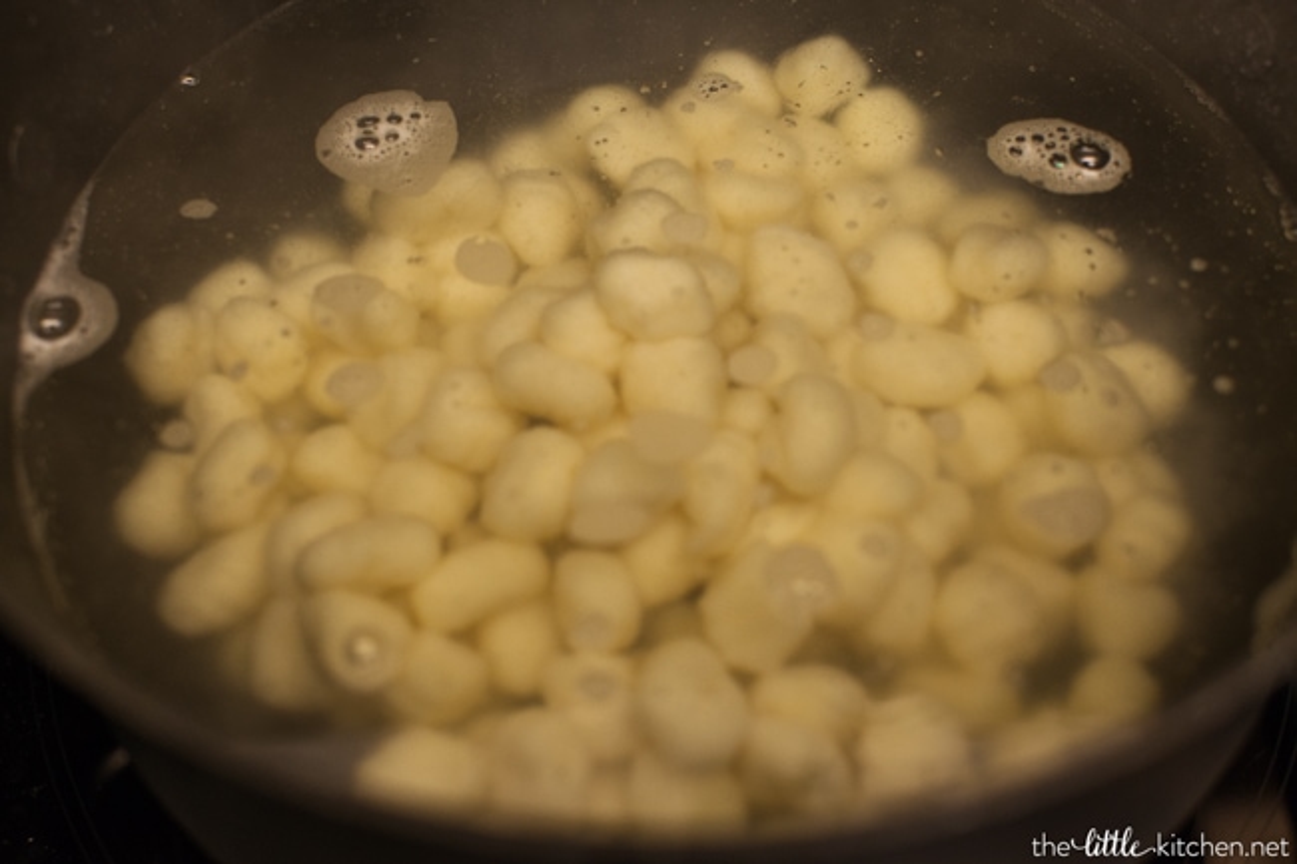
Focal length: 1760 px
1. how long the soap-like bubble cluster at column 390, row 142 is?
Probably 3.1 cm.
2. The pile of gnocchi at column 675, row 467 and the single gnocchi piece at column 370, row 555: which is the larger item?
It'd be the pile of gnocchi.
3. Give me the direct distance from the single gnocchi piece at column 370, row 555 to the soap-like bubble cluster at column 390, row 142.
Roughly 12.0 cm.
